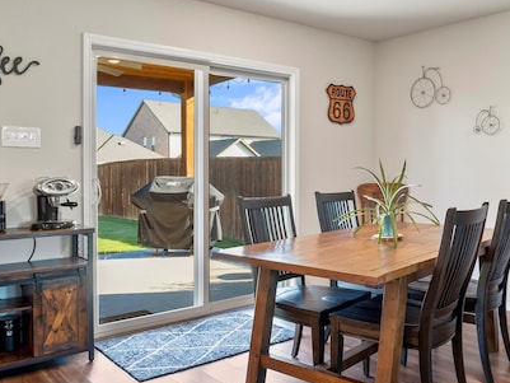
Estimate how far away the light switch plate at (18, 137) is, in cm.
308.4
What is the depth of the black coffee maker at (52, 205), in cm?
305.1
